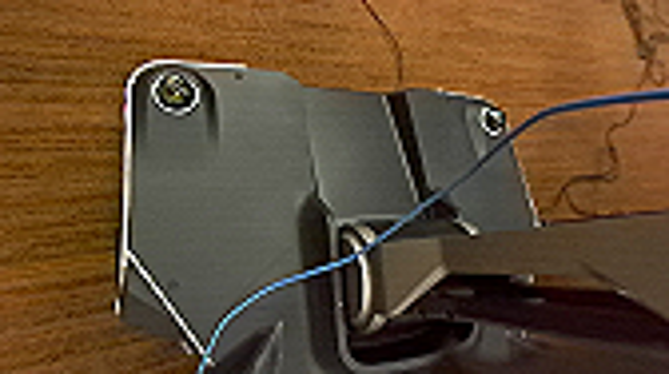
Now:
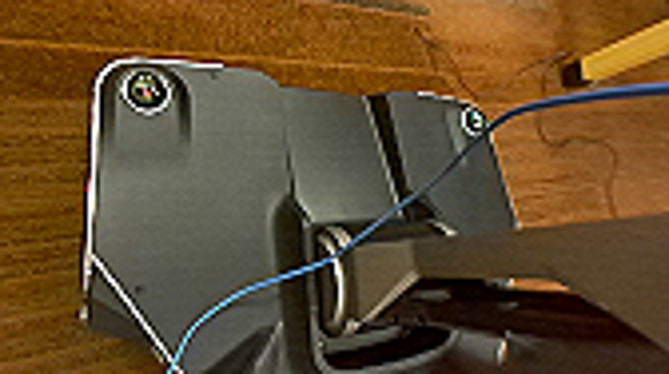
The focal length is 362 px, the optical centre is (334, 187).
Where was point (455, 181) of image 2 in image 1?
[475, 179]
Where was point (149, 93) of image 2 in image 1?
[178, 93]
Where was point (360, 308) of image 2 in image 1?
[386, 304]
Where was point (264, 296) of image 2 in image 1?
[291, 292]
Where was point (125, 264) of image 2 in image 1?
[159, 260]
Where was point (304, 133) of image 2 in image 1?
[326, 132]
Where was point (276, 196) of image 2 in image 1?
[301, 196]
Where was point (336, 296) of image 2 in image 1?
[361, 292]
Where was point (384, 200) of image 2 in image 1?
[404, 198]
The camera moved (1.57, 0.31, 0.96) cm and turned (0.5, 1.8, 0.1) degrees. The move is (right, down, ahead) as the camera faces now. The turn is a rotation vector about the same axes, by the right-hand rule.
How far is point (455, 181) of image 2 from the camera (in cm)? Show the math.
Same point in image 1: (475, 179)
Lens distortion: small
Without the rotation = (475, 179) rotated by (-0.5, -1.8, -0.1) degrees = (462, 182)
Shift in x = 462 − 455 = 7 px, too small to triangulate
Depth by eye ≈ 63.1 cm
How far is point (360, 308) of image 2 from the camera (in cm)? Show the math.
Same point in image 1: (386, 304)
Lens distortion: small
Without the rotation = (386, 304) rotated by (-0.5, -1.8, -0.1) degrees = (375, 307)
Shift in x = 375 − 360 = 15 px
Pixels from centre = 375 − 334 = 41 px
Depth = (focal length × move right − pixels from centre × move ahead) ÷ shift = (362 × 1.57 − 41 × 0.96) ÷ 15 = (568.34 − 39.36) ÷ 15 = 528.98 ÷ 15 = 35.3 cm
